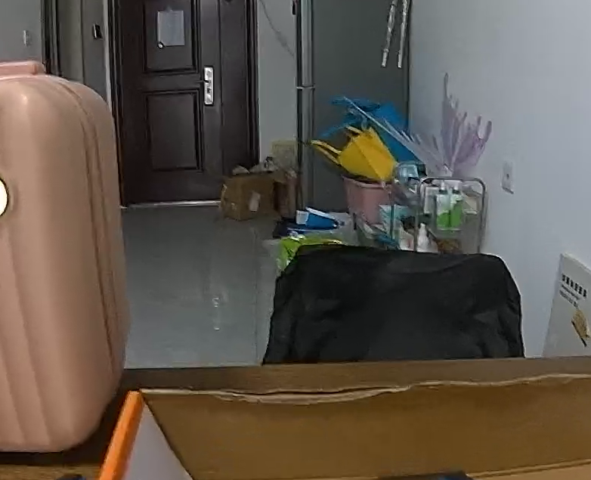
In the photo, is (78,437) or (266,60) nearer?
(78,437)

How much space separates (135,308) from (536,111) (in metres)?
1.942

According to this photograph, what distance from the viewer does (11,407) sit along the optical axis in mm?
294

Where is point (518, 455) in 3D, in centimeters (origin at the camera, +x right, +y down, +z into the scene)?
(13.9, 12.6, 30.9)

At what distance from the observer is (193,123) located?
4.433 meters

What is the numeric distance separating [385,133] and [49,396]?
228.4 centimetres

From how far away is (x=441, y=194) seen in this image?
178.1 cm

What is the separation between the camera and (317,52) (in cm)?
270.9

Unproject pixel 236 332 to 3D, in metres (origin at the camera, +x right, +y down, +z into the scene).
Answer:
(-0.248, 0.388, 2.366)

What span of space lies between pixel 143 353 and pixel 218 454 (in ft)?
6.507

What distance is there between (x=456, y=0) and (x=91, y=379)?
216.3 cm

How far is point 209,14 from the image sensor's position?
13.819 feet

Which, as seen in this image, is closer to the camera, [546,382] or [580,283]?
[546,382]

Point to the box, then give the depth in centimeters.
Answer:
[390, 432], 29.7 centimeters

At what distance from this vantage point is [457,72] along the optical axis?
210.5 centimetres

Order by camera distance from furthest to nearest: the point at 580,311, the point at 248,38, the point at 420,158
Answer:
the point at 248,38 → the point at 420,158 → the point at 580,311

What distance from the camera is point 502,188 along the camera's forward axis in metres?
1.743

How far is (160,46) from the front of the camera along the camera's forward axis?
4.239 meters
